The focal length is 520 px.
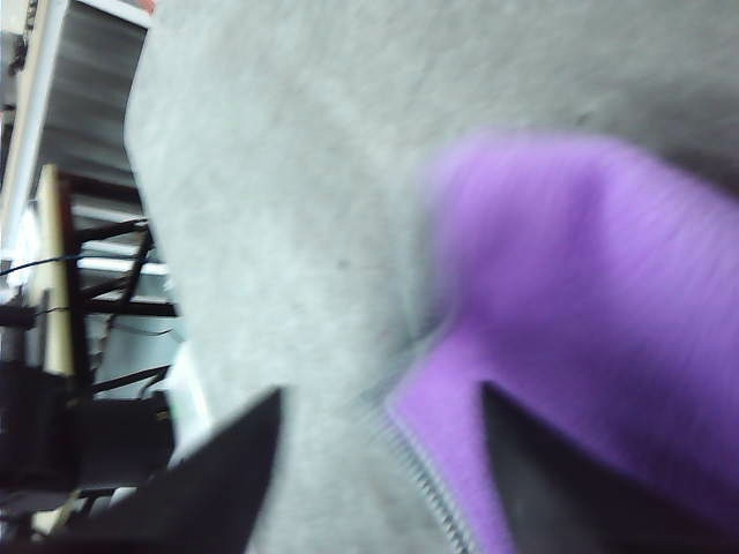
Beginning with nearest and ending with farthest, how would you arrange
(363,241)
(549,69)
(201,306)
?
(549,69) → (363,241) → (201,306)

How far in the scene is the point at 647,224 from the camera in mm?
125

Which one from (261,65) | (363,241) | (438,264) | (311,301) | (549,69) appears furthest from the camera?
(261,65)

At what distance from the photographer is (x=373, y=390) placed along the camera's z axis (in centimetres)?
20.8

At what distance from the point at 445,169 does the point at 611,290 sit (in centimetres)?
8.1

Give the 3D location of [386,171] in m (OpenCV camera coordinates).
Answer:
(0.003, -0.044, 0.219)

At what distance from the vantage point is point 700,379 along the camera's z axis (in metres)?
0.116

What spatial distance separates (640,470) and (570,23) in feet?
0.413

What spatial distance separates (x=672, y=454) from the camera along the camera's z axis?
0.119 m

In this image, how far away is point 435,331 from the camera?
18.0cm

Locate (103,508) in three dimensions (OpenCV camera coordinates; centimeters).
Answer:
(-3.9, 3.3, 7.5)

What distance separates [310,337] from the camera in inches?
9.80

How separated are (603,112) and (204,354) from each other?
287mm

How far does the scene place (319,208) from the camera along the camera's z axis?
25.6 cm

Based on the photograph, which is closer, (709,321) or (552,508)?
(552,508)

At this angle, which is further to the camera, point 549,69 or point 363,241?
point 363,241

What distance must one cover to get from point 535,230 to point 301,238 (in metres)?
0.143

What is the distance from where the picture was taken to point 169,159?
460 millimetres

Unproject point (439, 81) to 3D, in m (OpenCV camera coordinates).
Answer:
(0.023, -0.074, 0.199)

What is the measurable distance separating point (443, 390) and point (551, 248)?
5.7cm

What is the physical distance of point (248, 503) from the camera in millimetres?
100

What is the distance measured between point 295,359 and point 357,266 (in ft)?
0.209

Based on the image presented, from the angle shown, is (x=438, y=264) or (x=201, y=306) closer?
(x=438, y=264)
